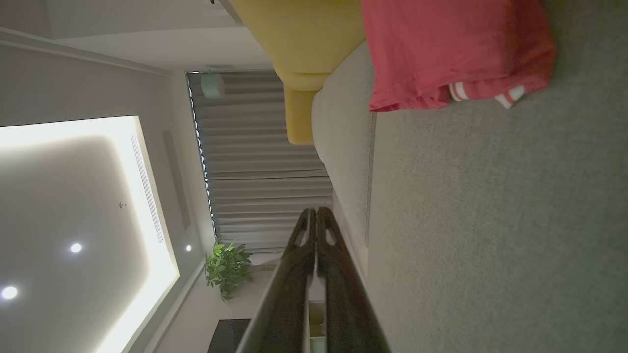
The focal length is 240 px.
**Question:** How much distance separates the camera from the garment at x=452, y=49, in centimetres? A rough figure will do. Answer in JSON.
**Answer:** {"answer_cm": 13}

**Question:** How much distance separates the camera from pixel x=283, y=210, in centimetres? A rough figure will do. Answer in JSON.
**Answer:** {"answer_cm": 406}

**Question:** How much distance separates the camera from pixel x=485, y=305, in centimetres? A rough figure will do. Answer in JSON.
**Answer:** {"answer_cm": 15}

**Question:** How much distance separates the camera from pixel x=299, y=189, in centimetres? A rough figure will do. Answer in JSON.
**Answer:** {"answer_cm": 394}

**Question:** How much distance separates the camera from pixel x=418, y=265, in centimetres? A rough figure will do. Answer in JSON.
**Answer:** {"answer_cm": 23}

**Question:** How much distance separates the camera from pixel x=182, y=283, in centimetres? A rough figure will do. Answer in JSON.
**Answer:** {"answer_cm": 352}

